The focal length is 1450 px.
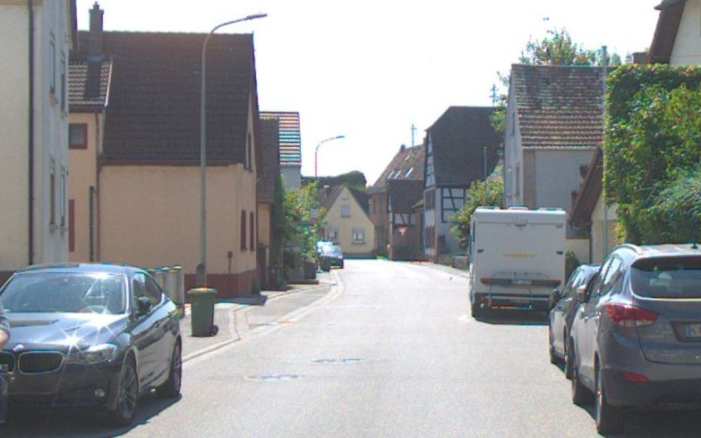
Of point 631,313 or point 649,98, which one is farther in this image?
point 649,98

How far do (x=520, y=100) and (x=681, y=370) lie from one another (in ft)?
184

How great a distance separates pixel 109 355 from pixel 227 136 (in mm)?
36578

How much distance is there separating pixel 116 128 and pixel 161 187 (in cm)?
257

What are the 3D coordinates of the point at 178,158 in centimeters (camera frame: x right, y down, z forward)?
(-578, -192, 4916)

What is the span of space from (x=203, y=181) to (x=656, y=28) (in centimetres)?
1386

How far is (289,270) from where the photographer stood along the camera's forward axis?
68.3 meters

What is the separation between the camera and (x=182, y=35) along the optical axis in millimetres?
52688

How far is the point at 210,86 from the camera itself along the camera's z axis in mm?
51424

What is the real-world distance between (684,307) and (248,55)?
135 ft

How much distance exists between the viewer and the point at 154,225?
49.4 m

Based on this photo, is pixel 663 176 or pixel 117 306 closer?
pixel 117 306

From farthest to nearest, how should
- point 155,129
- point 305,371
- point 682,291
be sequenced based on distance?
point 155,129
point 305,371
point 682,291

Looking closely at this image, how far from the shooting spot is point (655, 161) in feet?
83.6

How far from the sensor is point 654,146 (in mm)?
25630

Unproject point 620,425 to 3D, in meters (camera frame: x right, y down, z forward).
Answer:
(2.41, 1.76, 12.76)

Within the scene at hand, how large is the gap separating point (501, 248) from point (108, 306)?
21706mm

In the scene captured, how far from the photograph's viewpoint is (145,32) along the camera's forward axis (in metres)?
52.6

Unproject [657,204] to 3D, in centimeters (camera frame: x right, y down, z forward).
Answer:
(513, -23, 2395)

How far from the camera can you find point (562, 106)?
6751cm

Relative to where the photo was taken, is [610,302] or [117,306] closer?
[610,302]

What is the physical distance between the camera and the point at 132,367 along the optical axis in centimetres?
1422

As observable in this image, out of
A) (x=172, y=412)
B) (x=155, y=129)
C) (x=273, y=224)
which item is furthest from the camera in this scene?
(x=273, y=224)
